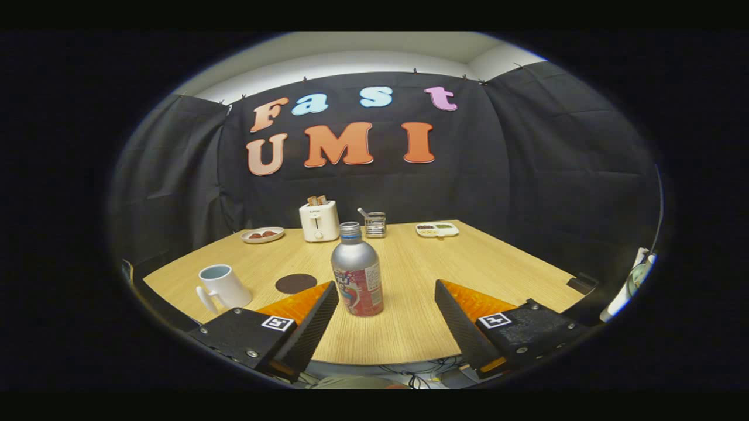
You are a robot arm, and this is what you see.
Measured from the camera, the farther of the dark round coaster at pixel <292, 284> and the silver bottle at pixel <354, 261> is the dark round coaster.
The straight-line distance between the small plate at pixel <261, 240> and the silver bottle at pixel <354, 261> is 20.3 inches.
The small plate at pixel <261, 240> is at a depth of 21.6 inches.
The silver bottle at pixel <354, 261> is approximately 1.9 inches in width.
